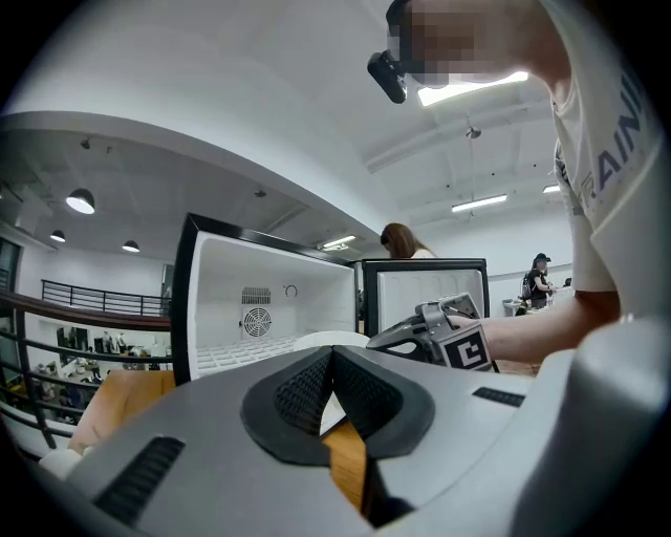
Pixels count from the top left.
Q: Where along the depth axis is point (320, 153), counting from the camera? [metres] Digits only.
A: 1.792
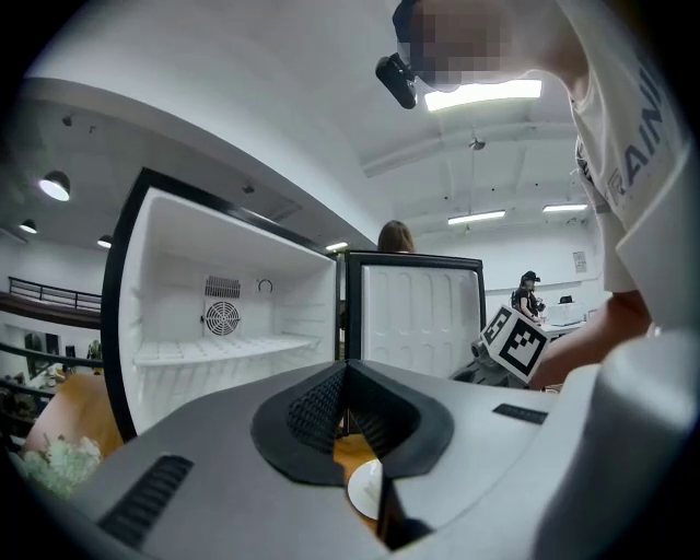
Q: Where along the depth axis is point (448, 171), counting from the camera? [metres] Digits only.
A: 2.439
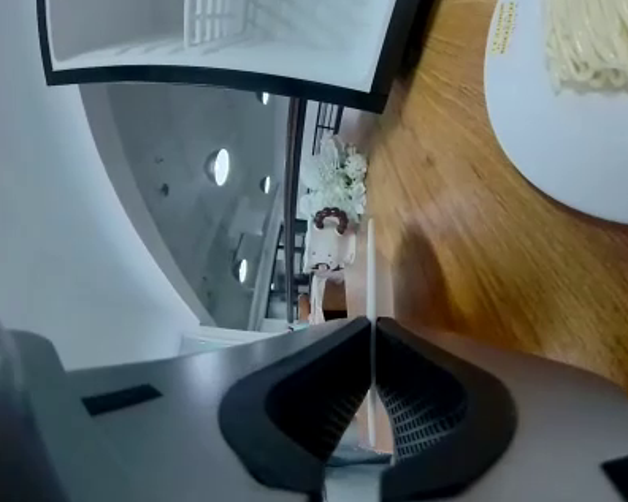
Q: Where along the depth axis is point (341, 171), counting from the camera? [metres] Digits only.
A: 0.379
